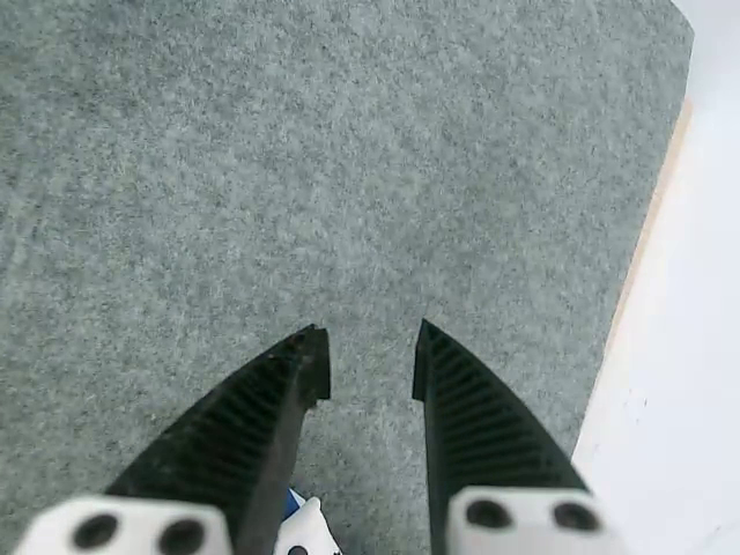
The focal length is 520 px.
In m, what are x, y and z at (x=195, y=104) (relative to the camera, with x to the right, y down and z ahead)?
(-0.081, -0.080, 0.256)

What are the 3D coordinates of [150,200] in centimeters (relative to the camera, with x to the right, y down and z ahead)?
(-10.1, -3.3, 25.0)

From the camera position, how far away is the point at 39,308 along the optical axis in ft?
0.768

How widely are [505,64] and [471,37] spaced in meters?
0.029

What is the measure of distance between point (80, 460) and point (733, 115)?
495 millimetres

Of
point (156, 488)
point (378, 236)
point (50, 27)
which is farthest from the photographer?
point (378, 236)

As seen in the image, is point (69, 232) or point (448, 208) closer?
point (69, 232)

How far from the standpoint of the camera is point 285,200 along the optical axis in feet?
0.909

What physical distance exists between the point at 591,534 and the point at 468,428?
0.029m

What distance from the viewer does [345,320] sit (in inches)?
11.62

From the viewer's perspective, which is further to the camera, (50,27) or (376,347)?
(376,347)

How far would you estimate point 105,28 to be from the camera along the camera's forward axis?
0.237m

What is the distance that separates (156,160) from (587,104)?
0.283 meters

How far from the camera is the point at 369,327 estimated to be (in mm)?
301

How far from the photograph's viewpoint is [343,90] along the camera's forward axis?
28.5 centimetres

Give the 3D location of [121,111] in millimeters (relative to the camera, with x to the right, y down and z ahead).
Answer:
(-111, -73, 243)

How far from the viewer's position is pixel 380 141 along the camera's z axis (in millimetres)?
297

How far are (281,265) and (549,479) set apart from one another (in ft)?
0.691

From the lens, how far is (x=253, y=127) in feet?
0.879

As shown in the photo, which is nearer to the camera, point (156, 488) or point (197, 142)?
point (156, 488)

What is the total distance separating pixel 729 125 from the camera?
40.8 centimetres

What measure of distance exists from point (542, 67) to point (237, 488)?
1.106ft

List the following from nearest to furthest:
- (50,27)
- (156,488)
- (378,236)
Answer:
(156,488) → (50,27) → (378,236)
